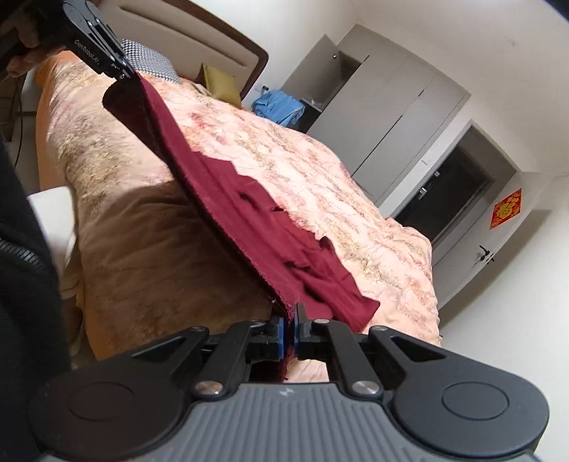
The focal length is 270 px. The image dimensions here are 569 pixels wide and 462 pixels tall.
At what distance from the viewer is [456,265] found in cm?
228.2

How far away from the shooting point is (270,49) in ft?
7.834

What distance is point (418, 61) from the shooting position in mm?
2498

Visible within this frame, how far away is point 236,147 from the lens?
861 mm

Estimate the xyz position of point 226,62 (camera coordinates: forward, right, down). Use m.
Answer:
(1.910, -0.497, -1.440)

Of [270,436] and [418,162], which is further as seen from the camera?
[418,162]

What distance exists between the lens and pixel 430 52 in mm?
2386

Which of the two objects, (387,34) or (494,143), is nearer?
(494,143)

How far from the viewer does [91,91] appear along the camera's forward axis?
1.754 ft

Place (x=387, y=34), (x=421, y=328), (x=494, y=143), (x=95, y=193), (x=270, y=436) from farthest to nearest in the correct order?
(x=387, y=34) > (x=494, y=143) > (x=421, y=328) > (x=95, y=193) > (x=270, y=436)

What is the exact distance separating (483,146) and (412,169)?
1.312m

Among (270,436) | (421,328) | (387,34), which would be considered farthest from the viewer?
(387,34)

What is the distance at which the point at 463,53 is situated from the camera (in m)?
2.032

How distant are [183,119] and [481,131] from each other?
3.112m

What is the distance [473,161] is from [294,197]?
4.011m

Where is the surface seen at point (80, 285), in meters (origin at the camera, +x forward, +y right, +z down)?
(0.373, -0.370, 0.092)

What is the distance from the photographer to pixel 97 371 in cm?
5.1

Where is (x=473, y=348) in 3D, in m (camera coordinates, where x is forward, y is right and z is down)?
(1.582, 1.512, 0.910)

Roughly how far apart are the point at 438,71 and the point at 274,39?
1961mm

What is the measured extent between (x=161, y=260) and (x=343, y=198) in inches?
43.97

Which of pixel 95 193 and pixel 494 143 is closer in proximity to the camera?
pixel 95 193

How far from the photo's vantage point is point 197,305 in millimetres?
297

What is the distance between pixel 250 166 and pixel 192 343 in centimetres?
76.0
